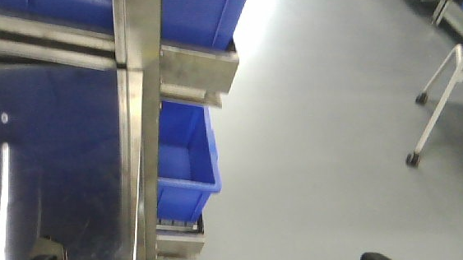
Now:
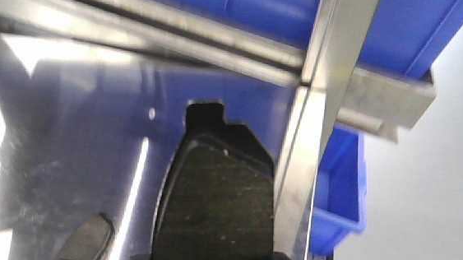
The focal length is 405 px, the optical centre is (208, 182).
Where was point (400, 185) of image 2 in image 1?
[254, 145]
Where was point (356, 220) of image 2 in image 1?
[213, 182]
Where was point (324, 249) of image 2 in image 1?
[193, 214]
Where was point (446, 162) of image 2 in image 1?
[287, 117]
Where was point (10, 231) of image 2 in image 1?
out of view
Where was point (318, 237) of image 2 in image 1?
[185, 205]
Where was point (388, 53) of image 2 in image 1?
[192, 29]
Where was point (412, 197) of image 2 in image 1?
[265, 154]
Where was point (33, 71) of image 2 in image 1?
out of view
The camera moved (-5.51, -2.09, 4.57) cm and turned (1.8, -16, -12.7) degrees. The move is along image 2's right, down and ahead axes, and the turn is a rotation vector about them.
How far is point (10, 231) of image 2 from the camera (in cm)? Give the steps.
Same point in image 1: out of view, so can't triangulate
Depth by eye ≈ 38.1 cm
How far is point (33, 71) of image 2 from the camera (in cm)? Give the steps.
Same point in image 1: out of view, so can't triangulate
Depth by eye ≈ 55.3 cm
